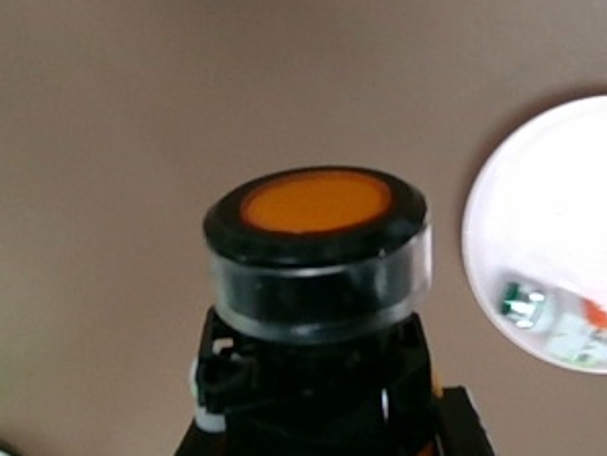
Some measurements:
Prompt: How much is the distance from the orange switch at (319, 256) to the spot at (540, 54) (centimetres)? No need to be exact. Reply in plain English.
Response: The 3D distance between the orange switch at (319, 256) and the spot at (540, 54) comes to 40 cm.

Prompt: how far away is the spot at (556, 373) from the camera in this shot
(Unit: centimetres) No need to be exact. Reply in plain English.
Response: In camera coordinates, the spot at (556, 373) has a depth of 54 cm.

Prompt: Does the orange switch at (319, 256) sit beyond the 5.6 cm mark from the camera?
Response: yep

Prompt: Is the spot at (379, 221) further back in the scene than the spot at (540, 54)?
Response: nope

